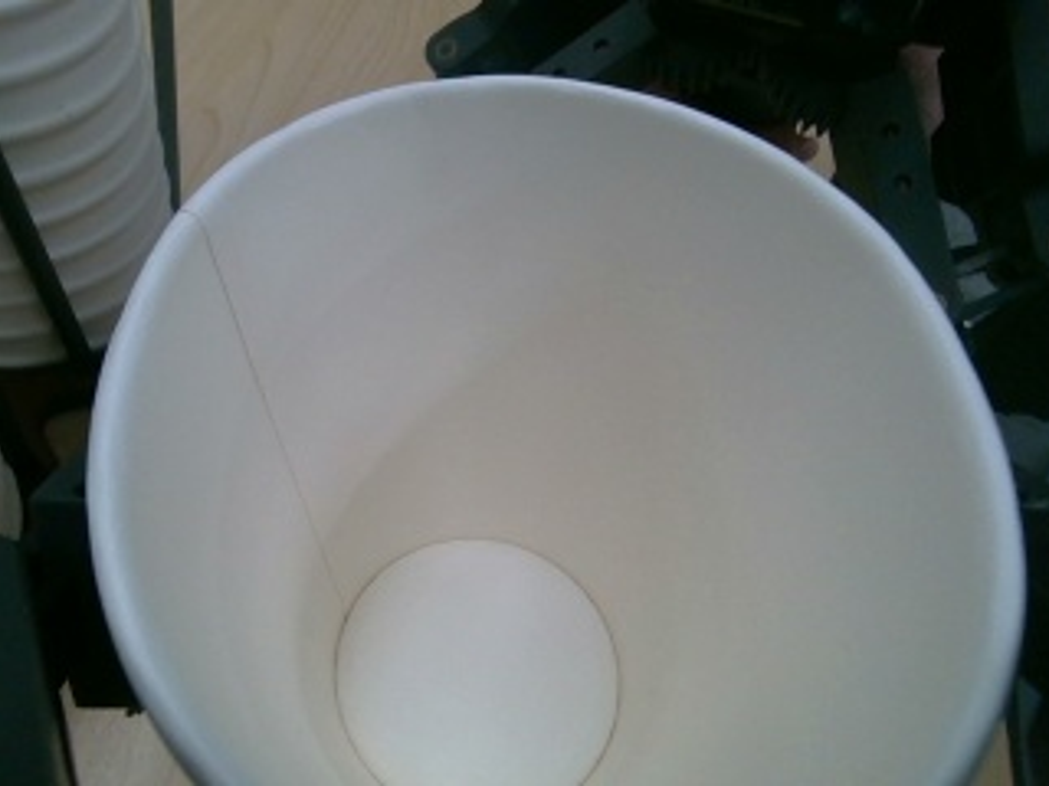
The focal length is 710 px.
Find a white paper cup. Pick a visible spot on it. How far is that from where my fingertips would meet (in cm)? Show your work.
Where the fingertips would meet: at (490, 440), depth ≈ 11.4 cm
White paper cup: at (375, 335), depth ≈ 9.8 cm
Ahead = object depth - fingertip depth = 9.8 - 11.4 = -1.6 cm
Right of the fingertips ≈ -1.7 cm
Down from the fingertips ≈ -1.5 cm
Straight-line distance = sqrt(ahead^2 + right^2 + down^2) = sqrt((-1.6)^2 + (-1.7)^2 + (-1.5)^2) = 2.8 cm
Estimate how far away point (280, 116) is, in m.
0.323
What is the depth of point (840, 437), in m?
0.076
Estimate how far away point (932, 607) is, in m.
0.062
